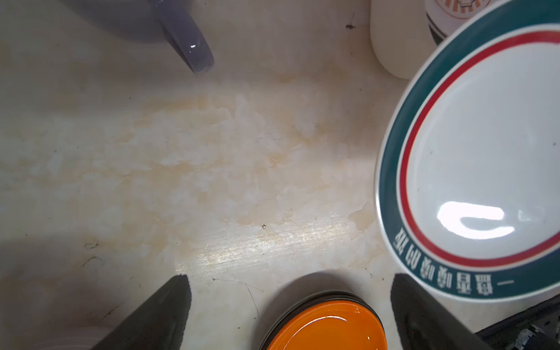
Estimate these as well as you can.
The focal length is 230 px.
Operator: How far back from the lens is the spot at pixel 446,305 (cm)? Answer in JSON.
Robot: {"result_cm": 33.6}
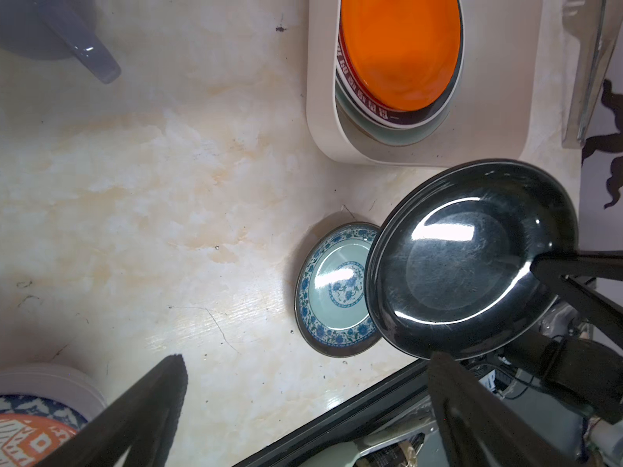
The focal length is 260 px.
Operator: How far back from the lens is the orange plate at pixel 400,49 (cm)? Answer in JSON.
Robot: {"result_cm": 26.6}
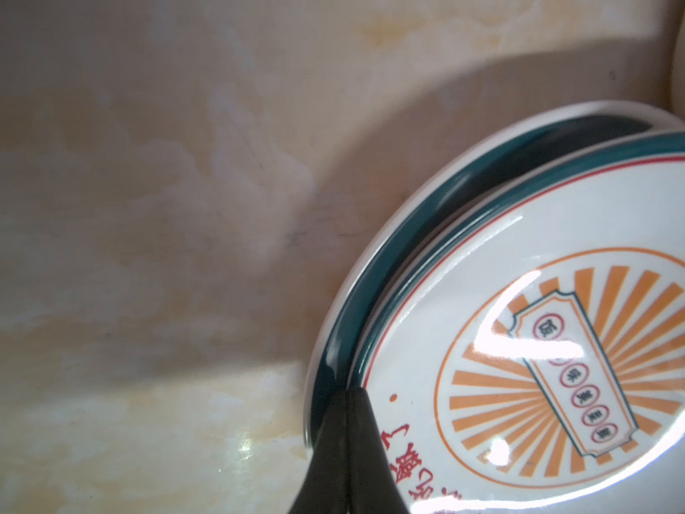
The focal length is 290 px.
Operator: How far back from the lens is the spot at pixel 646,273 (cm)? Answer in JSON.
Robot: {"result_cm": 10.0}
